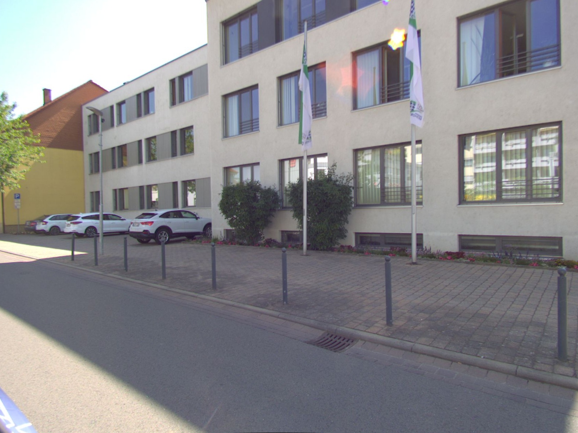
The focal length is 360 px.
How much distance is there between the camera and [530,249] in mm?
9546

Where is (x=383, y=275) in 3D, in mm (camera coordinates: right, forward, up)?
(2056, 7886, -1244)

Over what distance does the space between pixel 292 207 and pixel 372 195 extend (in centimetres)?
325

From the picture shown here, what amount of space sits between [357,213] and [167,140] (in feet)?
53.2

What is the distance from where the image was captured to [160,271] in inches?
361

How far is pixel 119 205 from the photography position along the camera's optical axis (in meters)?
28.2

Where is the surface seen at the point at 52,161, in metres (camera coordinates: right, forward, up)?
(-20.05, 30.13, 4.51)

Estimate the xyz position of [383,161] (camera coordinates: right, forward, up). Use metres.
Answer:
(3.11, 11.99, 1.76)

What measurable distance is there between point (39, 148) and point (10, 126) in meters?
6.67

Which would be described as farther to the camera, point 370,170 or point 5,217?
point 5,217

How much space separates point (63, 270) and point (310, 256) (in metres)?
7.18

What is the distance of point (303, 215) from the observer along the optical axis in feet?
38.0

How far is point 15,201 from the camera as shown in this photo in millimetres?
27385

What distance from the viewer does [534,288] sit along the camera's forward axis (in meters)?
6.43

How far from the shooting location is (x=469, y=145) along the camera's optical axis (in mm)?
12651

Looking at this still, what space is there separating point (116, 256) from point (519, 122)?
1291cm

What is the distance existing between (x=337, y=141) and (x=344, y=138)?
0.92ft

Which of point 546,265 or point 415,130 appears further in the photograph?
point 415,130

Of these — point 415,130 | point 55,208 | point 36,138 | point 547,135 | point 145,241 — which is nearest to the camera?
point 547,135

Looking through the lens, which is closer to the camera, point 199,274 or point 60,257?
point 199,274

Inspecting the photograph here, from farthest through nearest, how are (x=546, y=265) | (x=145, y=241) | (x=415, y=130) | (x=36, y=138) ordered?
(x=36, y=138), (x=145, y=241), (x=415, y=130), (x=546, y=265)

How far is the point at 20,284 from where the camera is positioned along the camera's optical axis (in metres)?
7.97

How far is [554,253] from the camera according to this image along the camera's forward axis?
360 inches
